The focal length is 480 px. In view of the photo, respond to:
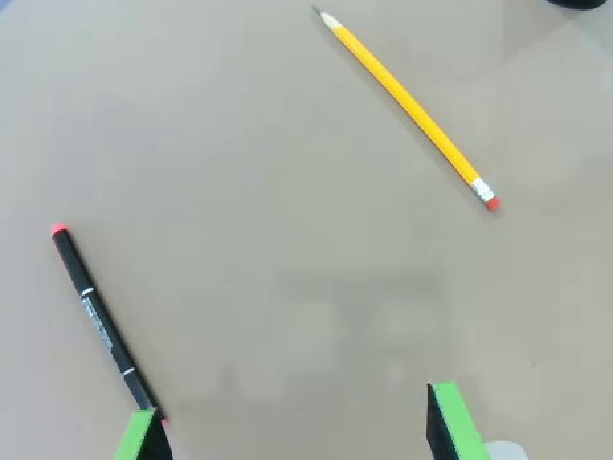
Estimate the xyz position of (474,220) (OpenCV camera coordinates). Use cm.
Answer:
(9.0, -0.6, 24.8)

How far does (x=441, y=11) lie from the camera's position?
0.896 feet

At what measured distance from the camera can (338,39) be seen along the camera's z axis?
27.6 centimetres

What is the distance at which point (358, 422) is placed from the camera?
9.28 inches

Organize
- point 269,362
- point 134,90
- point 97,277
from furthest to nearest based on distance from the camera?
point 134,90 > point 97,277 > point 269,362

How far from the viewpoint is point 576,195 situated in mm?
243

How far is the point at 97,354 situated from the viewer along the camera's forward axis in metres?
0.259

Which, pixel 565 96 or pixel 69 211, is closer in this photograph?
pixel 565 96

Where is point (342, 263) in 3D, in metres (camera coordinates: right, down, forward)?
(0.019, 0.017, 0.252)

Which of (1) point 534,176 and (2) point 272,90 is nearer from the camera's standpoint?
(1) point 534,176

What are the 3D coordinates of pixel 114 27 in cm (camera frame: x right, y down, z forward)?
(-13.3, -14.6, 30.2)

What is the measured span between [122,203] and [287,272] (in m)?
0.110

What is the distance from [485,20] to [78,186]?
0.276 metres

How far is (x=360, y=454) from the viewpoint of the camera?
0.232 metres

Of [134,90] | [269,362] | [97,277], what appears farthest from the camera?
[134,90]

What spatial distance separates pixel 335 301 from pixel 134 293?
0.116 m

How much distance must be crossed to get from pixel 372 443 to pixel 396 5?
25.7 centimetres

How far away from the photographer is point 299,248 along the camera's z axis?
0.256m

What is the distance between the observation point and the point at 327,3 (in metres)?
0.283

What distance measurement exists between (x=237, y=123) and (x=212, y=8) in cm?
9.0

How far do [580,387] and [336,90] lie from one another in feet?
0.709

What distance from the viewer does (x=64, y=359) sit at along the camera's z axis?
0.857ft
